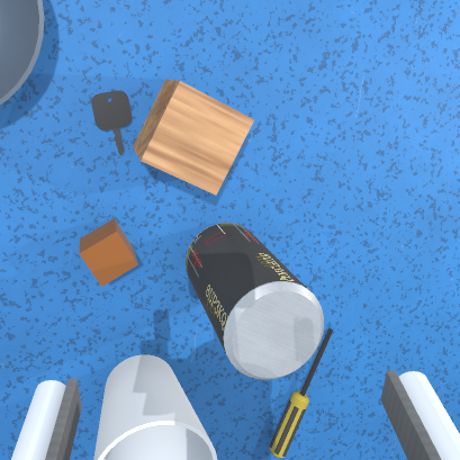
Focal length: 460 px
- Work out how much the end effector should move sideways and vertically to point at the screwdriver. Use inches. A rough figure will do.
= right by 3, down by 11
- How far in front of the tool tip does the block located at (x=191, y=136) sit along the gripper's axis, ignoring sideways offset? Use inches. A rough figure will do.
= 8
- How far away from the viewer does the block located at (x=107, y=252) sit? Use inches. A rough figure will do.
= 13
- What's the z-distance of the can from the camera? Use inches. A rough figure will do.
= 11
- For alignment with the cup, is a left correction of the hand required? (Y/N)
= Y.
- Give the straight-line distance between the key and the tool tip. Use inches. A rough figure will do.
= 10
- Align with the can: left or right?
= right
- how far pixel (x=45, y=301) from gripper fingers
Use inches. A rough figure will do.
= 11
